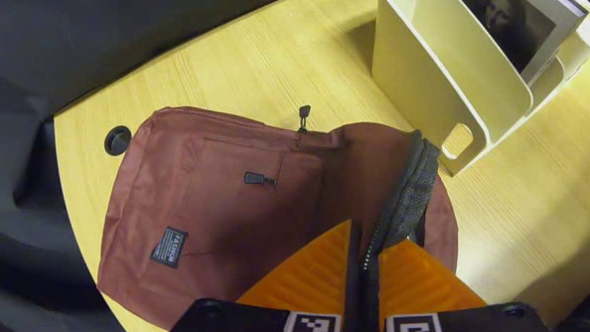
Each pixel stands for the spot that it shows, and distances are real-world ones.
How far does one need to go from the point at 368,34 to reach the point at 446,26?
0.579 ft

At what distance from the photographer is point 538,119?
0.391m

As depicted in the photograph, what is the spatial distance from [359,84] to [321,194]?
213mm

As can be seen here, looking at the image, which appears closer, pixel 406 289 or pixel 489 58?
pixel 406 289

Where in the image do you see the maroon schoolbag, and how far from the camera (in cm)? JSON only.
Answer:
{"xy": [198, 205], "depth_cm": 34.4}

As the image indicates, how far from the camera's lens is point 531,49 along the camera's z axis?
0.262 metres

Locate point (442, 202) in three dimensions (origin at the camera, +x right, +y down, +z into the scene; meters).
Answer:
(0.166, 0.054, 0.339)

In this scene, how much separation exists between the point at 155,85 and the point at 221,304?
499mm

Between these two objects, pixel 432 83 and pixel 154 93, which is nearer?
pixel 432 83

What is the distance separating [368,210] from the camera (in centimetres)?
14.1

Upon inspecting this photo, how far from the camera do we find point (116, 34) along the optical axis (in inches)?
14.90

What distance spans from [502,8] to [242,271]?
44.9 cm

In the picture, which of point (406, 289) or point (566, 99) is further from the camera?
point (566, 99)

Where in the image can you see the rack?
(437, 57)

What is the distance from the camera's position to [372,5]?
492 mm

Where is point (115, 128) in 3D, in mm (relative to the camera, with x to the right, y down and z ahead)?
(-304, -52, 473)

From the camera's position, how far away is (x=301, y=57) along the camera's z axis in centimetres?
47.9

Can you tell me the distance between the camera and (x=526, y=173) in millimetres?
373

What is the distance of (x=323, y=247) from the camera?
0.407ft
